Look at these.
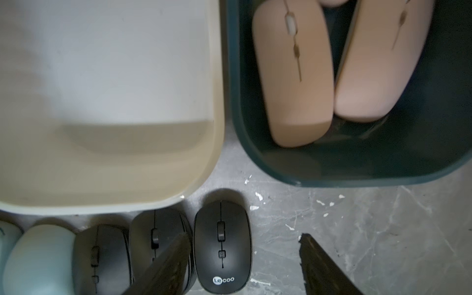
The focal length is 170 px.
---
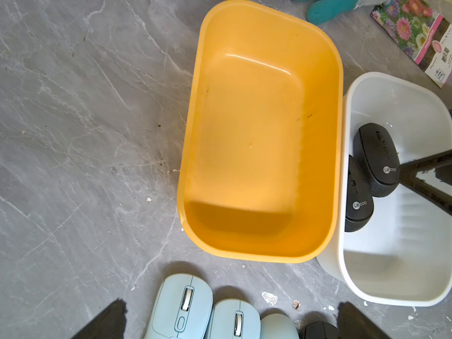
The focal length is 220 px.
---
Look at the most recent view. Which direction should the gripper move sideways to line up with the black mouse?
right
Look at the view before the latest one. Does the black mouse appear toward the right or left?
left
